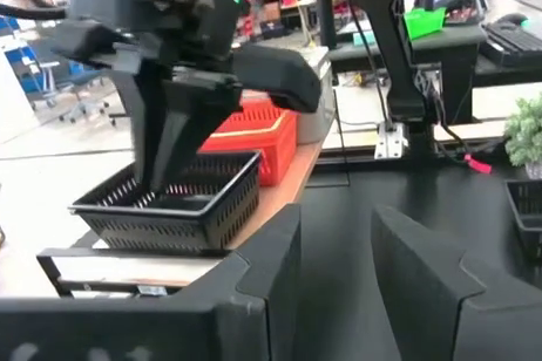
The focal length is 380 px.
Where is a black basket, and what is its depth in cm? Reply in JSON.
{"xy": [185, 219], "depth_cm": 30.9}
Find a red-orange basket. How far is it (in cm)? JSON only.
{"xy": [232, 138], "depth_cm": 40.4}
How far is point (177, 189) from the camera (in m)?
0.438
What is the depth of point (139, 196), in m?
0.417
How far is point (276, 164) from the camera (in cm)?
41.8
